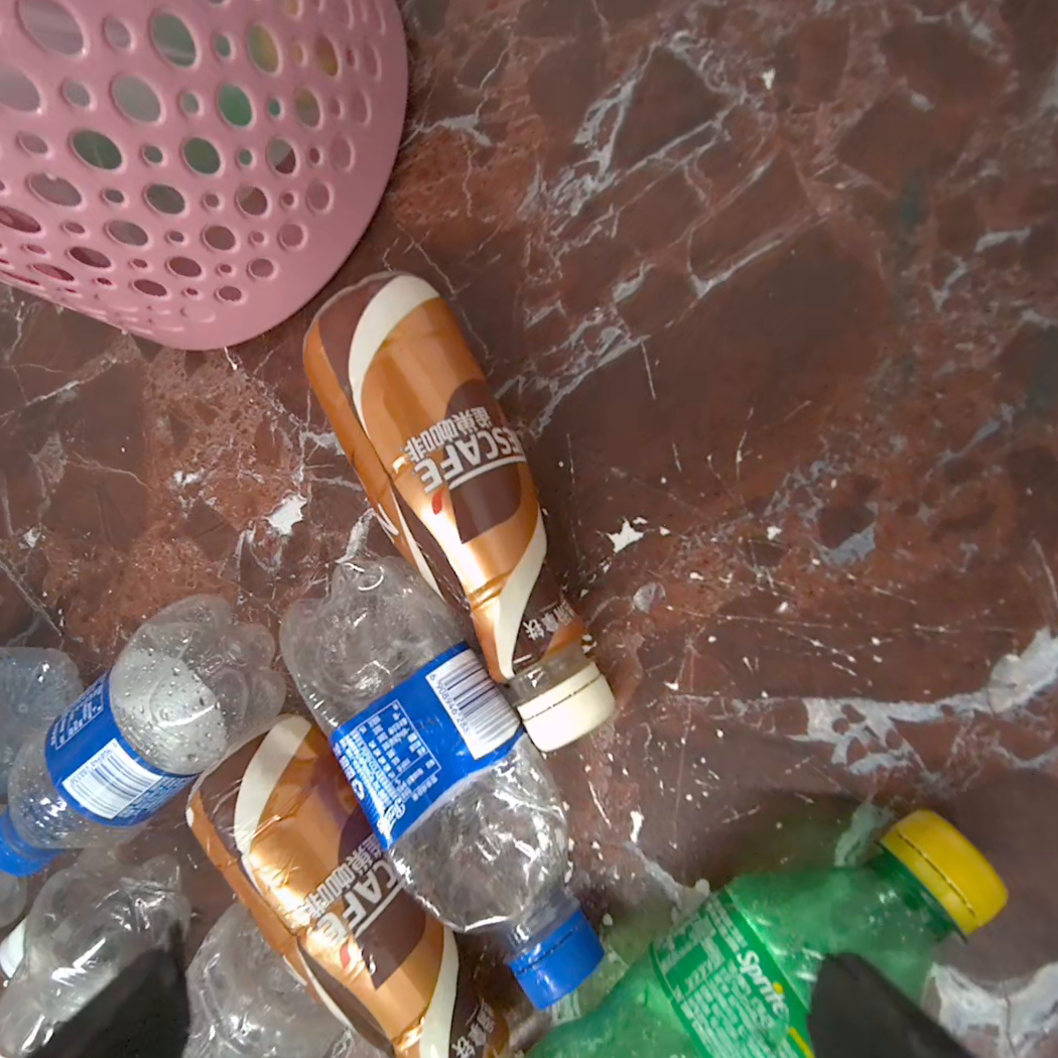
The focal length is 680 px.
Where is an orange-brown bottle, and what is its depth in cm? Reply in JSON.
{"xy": [430, 444], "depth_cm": 22.5}
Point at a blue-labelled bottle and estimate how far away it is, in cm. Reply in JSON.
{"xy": [437, 755], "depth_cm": 23.6}
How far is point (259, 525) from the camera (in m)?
0.321
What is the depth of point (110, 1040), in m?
0.076
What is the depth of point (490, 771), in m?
0.239
